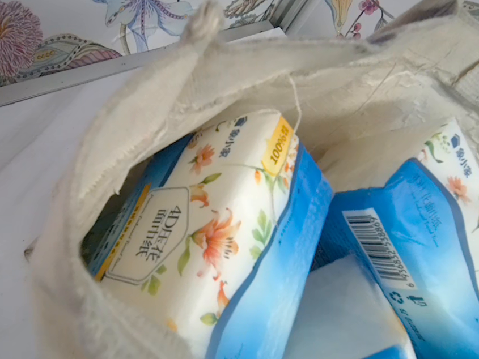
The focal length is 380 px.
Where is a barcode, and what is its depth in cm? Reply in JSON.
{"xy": [365, 223], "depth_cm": 18.1}
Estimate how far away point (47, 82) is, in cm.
42.3
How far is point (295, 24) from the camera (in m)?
0.647
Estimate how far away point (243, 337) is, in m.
0.126
